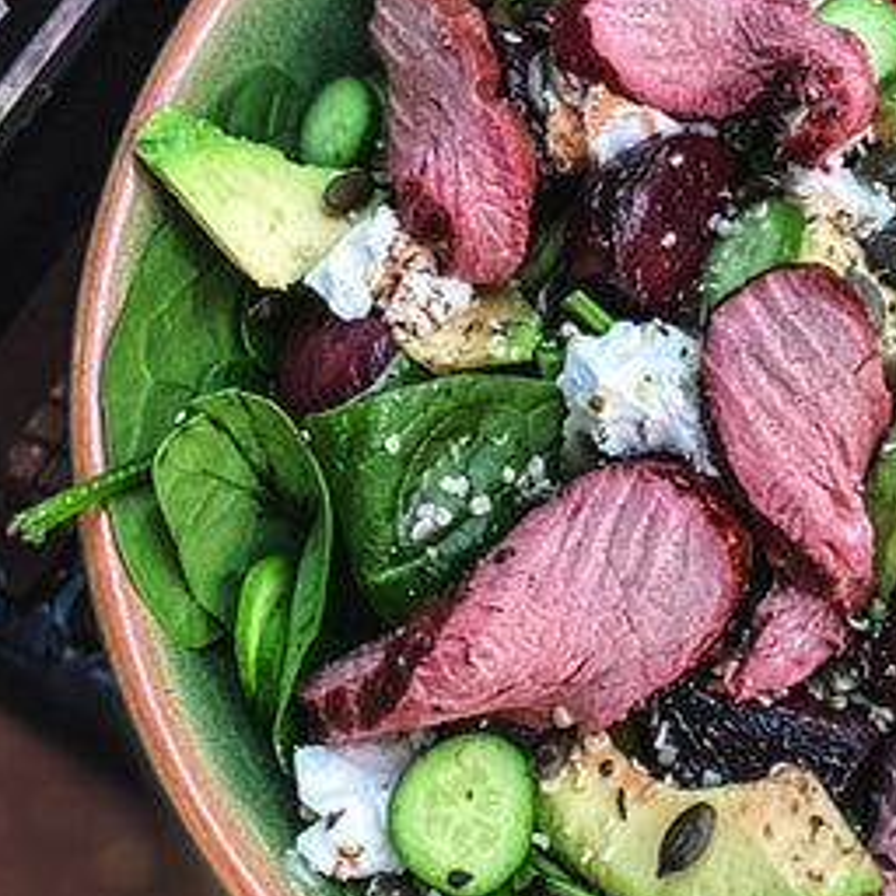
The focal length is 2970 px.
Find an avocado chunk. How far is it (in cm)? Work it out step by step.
Pixel: (708, 852)
Endpoints: (537, 806), (869, 894)
Span in the image = √((869 - 537)² + (894 - 806)²) = 343 px
True span ≈ 6.0 cm
Distance = focal length · true span / span in the image = 2970 · 6.0 / 343 = 52.0 cm
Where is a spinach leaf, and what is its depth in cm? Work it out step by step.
Pixel: (155, 393)
Endpoints: (169, 635), (176, 215)
Span in the image = √((176 - 169)² + (635 - 215)²) = 420 px
True span ≈ 7.9 cm
Distance = focal length · true span / span in the image = 2970 · 7.9 / 420 = 55.9 cm
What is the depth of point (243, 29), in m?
0.57
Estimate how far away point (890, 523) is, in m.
0.54
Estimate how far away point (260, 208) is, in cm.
56.0
